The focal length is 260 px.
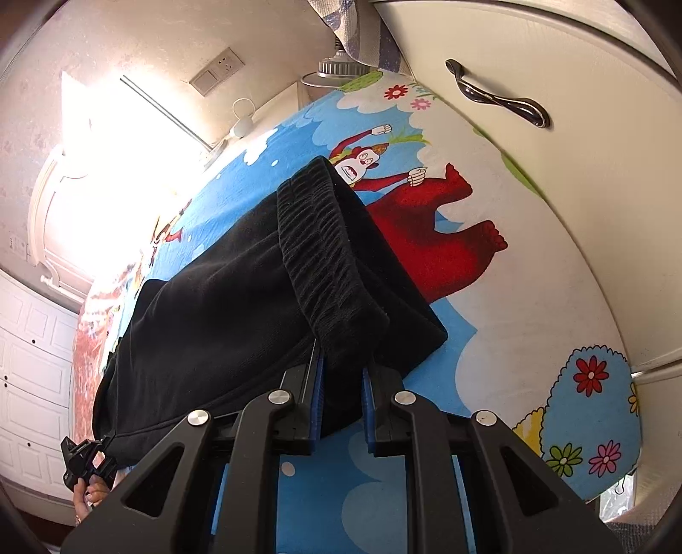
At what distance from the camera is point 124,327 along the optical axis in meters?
0.515

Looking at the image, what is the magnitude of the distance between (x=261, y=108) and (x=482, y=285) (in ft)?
2.672

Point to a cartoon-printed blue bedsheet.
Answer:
[489,323]

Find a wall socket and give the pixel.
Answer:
(217,70)

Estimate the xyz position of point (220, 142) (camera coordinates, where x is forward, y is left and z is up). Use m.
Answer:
(0.658, 0.375, 0.429)

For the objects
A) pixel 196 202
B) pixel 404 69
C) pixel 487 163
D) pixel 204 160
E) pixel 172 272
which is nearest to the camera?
pixel 487 163

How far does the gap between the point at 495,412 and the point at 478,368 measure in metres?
0.029

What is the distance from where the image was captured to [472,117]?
0.640 ft

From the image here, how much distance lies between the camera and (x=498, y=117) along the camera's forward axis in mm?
148

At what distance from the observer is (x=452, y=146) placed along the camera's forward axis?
0.200 metres

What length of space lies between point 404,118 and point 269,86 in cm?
64.8

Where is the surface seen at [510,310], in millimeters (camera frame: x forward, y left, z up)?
(132, -100, -17)

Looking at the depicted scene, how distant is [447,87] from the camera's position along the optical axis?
20.4 cm

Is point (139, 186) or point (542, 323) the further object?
point (139, 186)

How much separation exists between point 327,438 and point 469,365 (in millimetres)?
105

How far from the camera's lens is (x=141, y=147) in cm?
64.4

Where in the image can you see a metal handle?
(498, 96)

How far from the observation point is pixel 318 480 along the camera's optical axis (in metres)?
0.145

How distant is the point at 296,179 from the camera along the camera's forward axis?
0.190 meters

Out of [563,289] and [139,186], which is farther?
[139,186]
